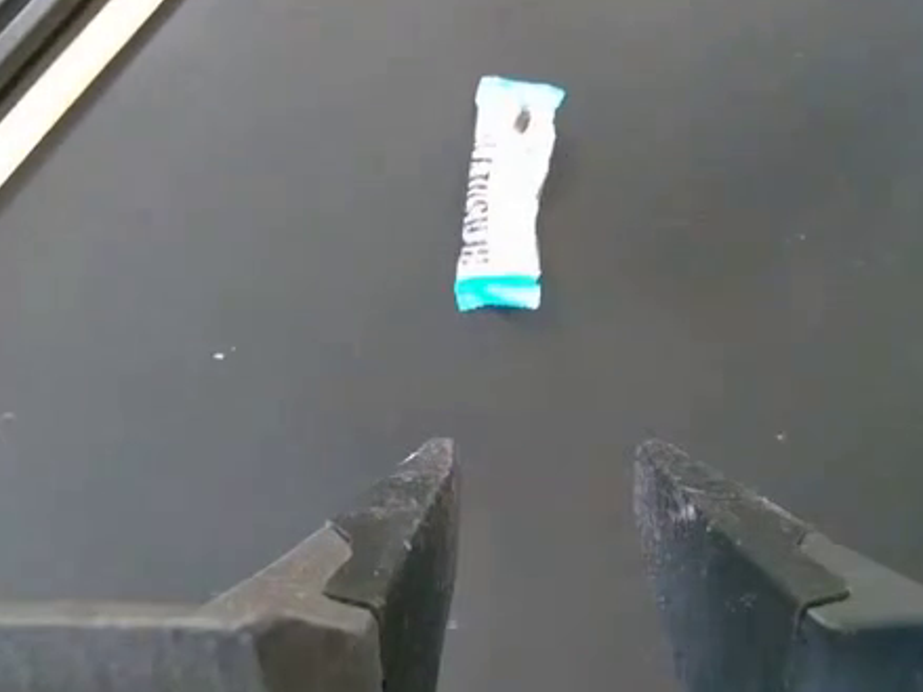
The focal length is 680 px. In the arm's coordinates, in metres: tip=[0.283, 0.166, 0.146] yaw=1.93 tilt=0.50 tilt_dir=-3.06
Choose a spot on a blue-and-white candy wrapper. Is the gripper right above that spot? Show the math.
Blue-and-white candy wrapper: at (518, 106)
Going straight down, the gripper lands at: (460, 459)
Offset right in the image ≈ 0.021 m
Offset up in the image ≈ 0.135 m
Image right, in the arm's axes = (cos(yaw), sin(yaw)) = (cos(1.93), sin(1.93)) = (-0.352, 0.936)
Image up, in the arm's axes = (-sin(yaw), cos(yaw)) = (-0.936, -0.352)
Move = offset right × image right + offset up × image up = 0.021 × (-0.352, 0.936) + 0.135 × (-0.936, -0.352) = (-0.134, -0.028) m
Goal = tip + move = (0.283, 0.166) + (-0.134, -0.028) = (0.149, 0.138) m
Length of the move = √((-0.134)² + (-0.028)²) = 0.137 m
Lined up (within 0.02 m)? 0.137 ≥ 0.02, so no
